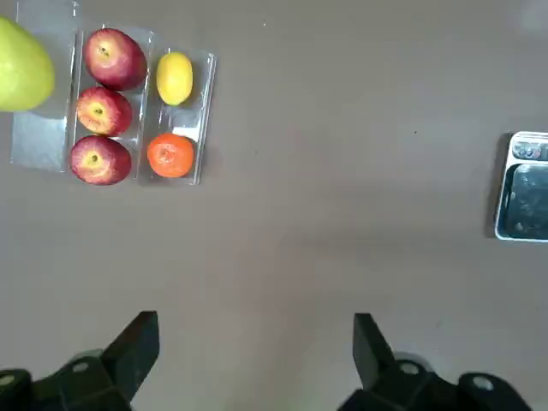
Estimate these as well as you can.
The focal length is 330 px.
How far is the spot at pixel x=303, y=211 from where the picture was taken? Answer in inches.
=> It's 25.0in away.
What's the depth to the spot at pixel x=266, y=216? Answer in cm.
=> The camera is 63.6cm from the spot at pixel x=266, y=216.
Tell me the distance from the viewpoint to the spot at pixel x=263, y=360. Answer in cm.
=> Somewhere near 68.0cm.
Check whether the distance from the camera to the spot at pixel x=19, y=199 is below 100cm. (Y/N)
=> Y
